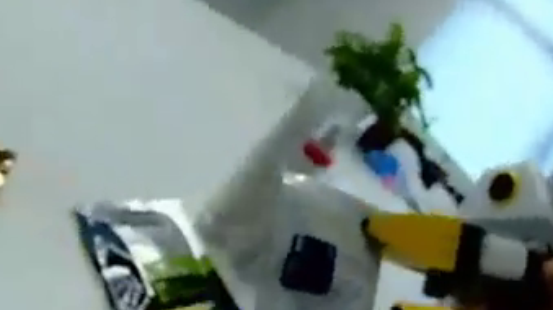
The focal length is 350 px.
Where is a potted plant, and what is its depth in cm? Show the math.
Location: (382, 69)
Edges: (369, 40), (402, 134)
Apparent size = √((402 − 369)² + (134 − 40)²) = 100 px
True size ≈ 31.8 cm
Depth = focal length × true size ÷ apparent size = 350 × 31.8 ÷ 100 = 111.3 cm
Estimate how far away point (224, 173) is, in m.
0.44
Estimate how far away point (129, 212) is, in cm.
27.2
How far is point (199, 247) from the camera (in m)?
0.31
